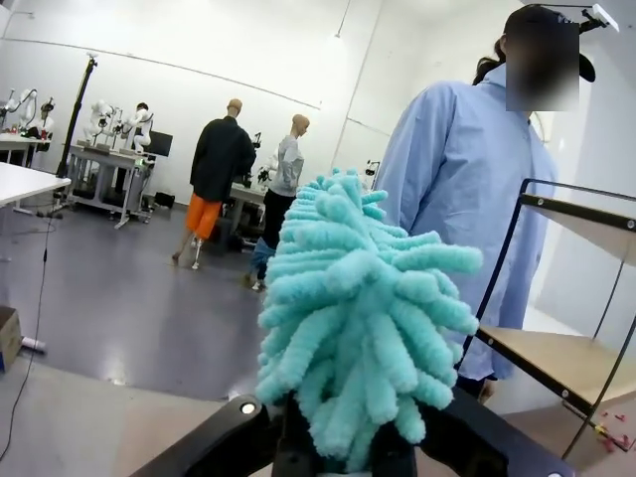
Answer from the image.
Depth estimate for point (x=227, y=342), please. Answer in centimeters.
Maybe 236 cm.
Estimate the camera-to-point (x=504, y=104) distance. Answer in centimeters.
62 cm, roughly.
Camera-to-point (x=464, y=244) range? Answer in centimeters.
Point (x=464, y=244) sits about 60 cm away.
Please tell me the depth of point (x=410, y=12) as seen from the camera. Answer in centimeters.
Approximately 546 cm.
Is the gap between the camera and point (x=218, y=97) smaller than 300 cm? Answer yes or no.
No
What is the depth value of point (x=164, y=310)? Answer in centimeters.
Looks like 249 cm.
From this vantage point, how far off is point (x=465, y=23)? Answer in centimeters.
468 cm, roughly.
